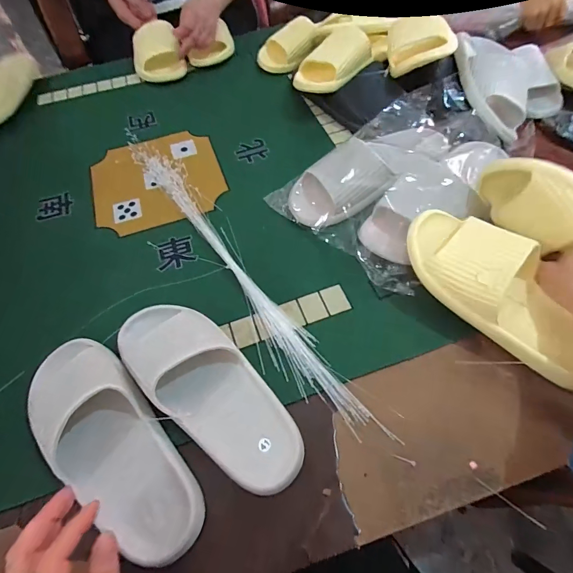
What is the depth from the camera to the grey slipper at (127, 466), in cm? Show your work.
Edges: (47, 356), (181, 556)
Real size across the view ≈ 23.6 cm
Size in the image = √((181 - 47)² + (556 - 356)²) = 241 px
Focal length ≈ 360 px
Distance = focal length · real size / size in the image = 360 · 23.6 / 241 = 35.3 cm
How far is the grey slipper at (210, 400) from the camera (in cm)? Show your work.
Edges: (131, 315), (295, 479)
Real size across the view ≈ 24.8 cm
Size in the image = √((295 - 131)² + (479 - 315)²) = 232 px
Distance = focal length · real size / size in the image = 360 · 24.8 / 232 = 38.5 cm
